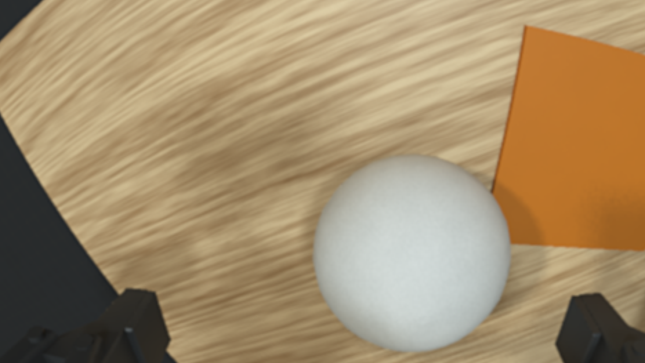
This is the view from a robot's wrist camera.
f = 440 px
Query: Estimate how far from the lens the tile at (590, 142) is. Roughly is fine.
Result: It's 6 inches away.
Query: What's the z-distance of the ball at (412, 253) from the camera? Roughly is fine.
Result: 4 inches from the camera.
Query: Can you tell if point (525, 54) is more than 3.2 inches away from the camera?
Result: Yes
